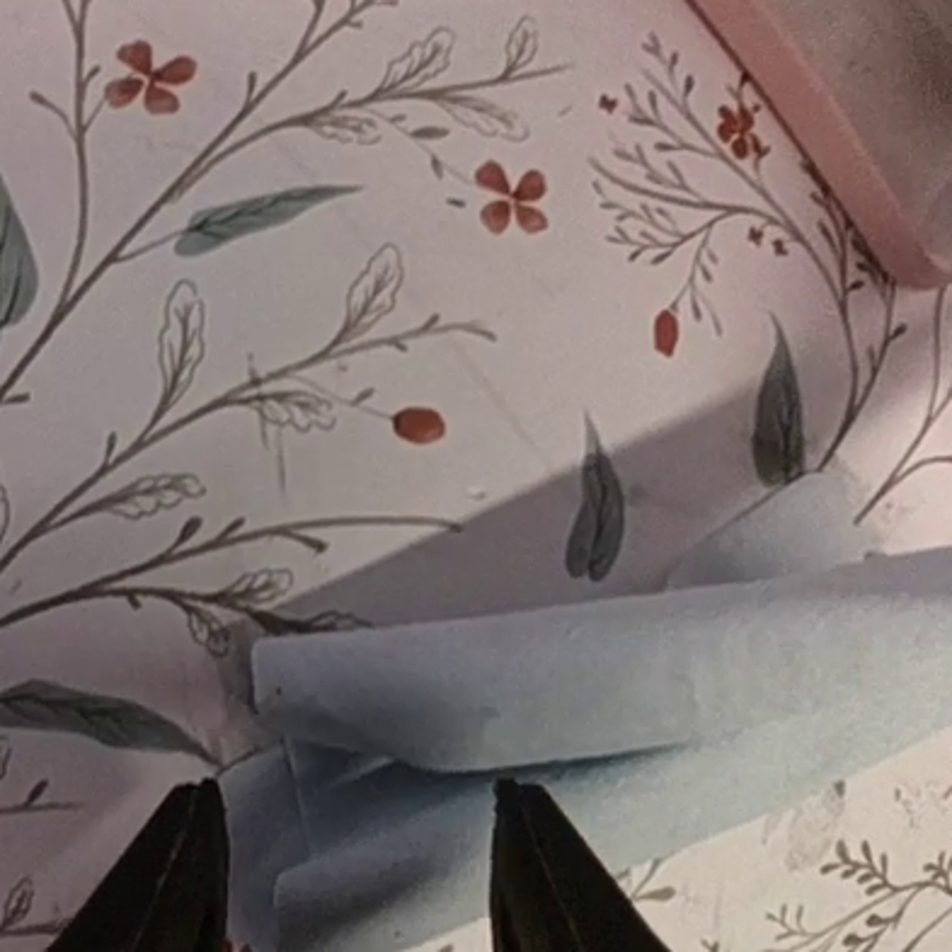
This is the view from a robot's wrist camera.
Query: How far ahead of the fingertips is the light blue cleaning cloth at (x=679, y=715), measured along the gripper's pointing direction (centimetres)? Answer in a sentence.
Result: The fingertips would come level with the light blue cleaning cloth at (x=679, y=715) after a forward move of 0.7 cm.
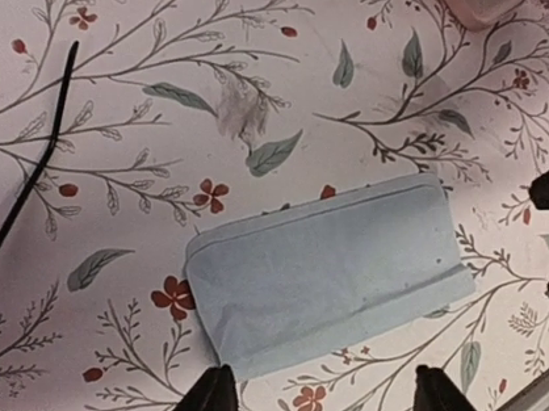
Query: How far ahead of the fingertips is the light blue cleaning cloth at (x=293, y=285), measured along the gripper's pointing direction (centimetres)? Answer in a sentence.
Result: The fingertips would come level with the light blue cleaning cloth at (x=293, y=285) after a forward move of 8.6 cm.
